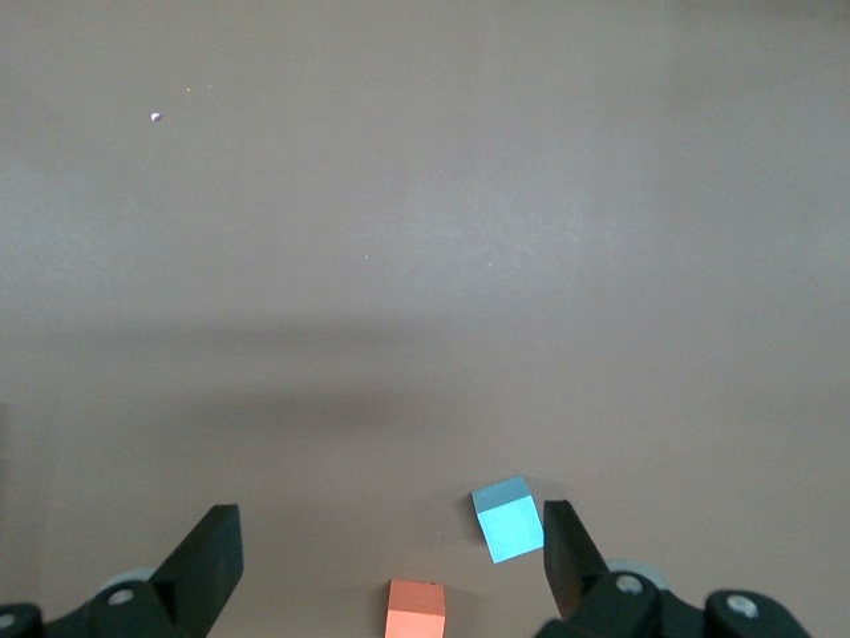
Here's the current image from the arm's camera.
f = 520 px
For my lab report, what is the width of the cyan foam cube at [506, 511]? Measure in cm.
5.9
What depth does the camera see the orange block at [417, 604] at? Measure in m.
0.563
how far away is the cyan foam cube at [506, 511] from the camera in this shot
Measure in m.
0.538
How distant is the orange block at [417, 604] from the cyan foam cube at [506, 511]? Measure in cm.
14.9
